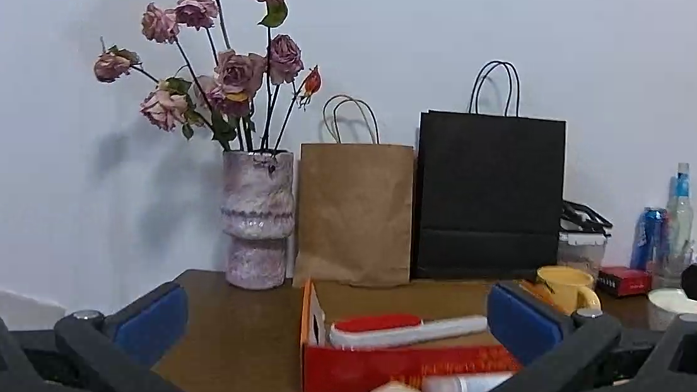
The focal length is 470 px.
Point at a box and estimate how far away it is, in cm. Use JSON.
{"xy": [335, 374], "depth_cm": 44.5}
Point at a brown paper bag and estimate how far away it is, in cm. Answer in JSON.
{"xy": [353, 214], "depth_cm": 82.7}
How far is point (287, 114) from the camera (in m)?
0.86
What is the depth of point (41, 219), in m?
0.94
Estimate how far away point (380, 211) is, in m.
0.82
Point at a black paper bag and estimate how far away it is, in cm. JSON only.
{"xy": [490, 177], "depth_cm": 76.8}
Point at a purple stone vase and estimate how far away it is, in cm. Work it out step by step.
Pixel: (258, 202)
Endpoints: (223, 220), (294, 220)
Apparent size = 294 - 223 = 71 px
Physical size ≈ 12.3 cm
Distance = focal length × physical size / apparent size = 470 × 12.3 / 71 = 81.4 cm
